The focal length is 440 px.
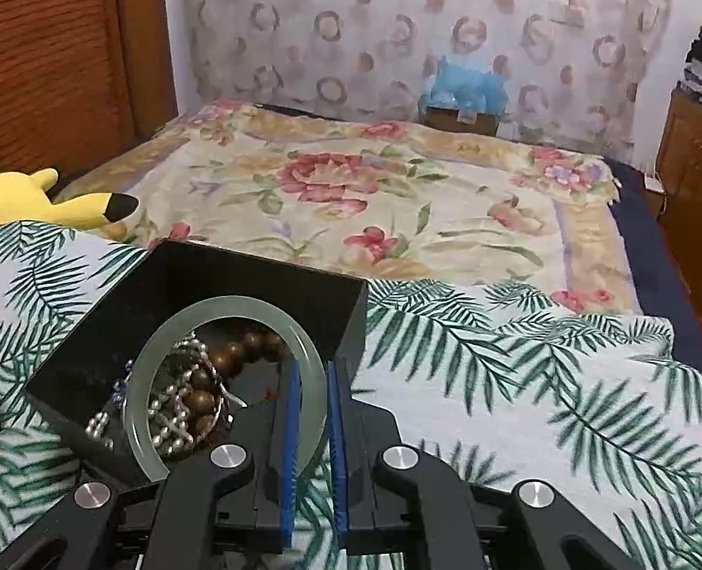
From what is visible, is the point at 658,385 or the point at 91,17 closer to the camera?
the point at 658,385

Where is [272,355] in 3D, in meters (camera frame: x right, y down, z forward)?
(-0.044, 0.041, 0.247)

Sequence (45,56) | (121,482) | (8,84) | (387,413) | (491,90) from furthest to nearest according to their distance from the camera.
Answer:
(491,90)
(45,56)
(8,84)
(121,482)
(387,413)

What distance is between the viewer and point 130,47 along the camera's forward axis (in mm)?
1087

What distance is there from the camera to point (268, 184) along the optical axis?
40.28 inches

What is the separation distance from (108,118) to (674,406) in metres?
1.41

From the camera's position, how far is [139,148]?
110.5cm

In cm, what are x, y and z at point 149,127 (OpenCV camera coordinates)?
(-67.1, -52.8, 128.9)

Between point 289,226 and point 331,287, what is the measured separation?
67.1 cm

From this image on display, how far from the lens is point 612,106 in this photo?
1.56 m

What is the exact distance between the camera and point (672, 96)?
57.09 inches

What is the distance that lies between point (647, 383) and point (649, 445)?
4.7 cm

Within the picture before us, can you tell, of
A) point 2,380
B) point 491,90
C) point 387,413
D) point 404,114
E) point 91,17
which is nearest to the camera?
point 387,413

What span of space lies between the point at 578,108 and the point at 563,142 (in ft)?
0.57

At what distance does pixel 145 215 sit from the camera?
0.85 metres

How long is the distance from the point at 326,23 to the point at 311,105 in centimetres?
42.6

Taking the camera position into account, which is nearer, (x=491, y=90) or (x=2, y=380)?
(x=2, y=380)

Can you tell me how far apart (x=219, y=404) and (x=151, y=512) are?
146mm

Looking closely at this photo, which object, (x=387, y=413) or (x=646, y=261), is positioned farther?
(x=646, y=261)

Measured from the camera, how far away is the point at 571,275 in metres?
0.77

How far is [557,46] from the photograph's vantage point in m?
1.52

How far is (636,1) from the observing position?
1.24 metres

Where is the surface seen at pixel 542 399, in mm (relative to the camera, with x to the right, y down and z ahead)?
(110, 66, 228)
